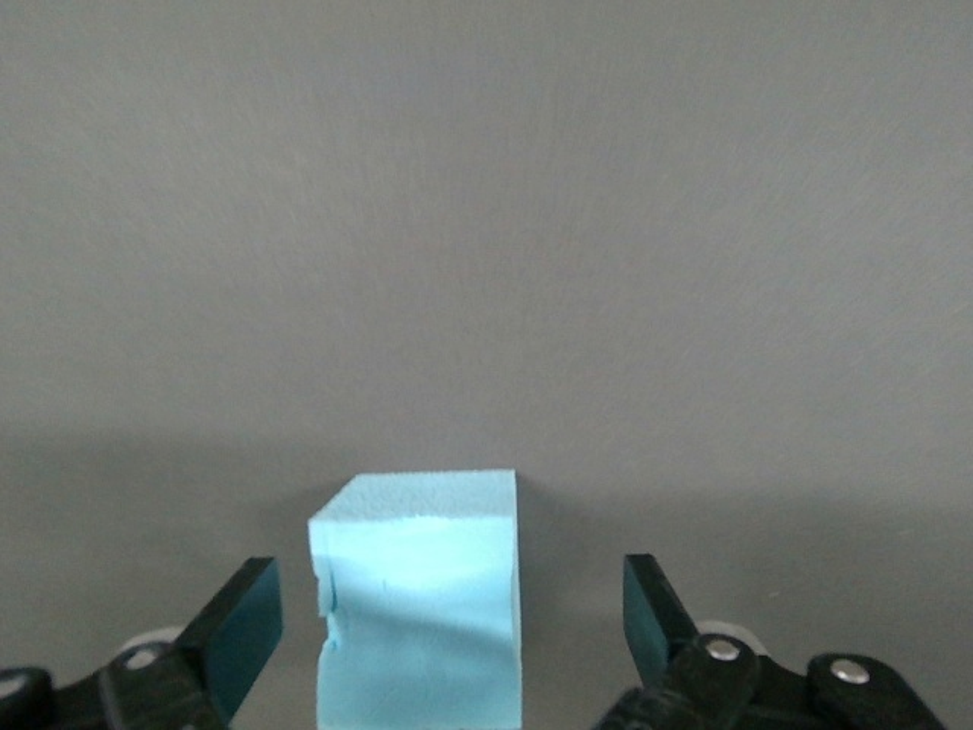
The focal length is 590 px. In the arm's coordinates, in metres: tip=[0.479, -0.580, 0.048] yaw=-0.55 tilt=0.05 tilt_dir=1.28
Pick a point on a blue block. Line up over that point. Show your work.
Blue block: at (418, 593)
Where the gripper would land: (454, 594)
Gap right in the picture ~ -0.010 m
Gap up in the picture ~ 0.002 m
Picture right, in the arm's axes = (cos(yaw), sin(yaw)) = (cos(-0.55), sin(-0.55)) = (0.853, -0.523)
Picture up, in the arm's axes = (-sin(yaw), cos(yaw)) = (0.523, 0.853)
Move = gap right * picture right + gap up * picture up = -0.010 * (0.853, -0.523) + 0.002 * (0.523, 0.853) = (-0.007, 0.007) m
New position = tip + move = (0.479, -0.580) + (-0.007, 0.007) = (0.472, -0.573) m
Length of the move = sqrt((-0.007)**2 + 0.007**2) = 0.010 m
Lined up to begin with (within 0.02 m)? 0.010 < 0.02, so yes
